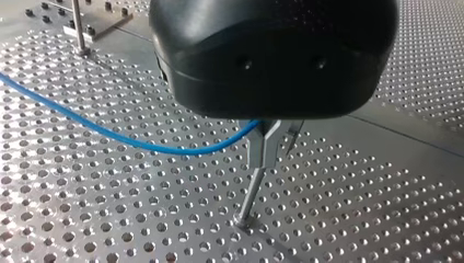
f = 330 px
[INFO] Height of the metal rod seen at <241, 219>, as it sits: 7 centimeters
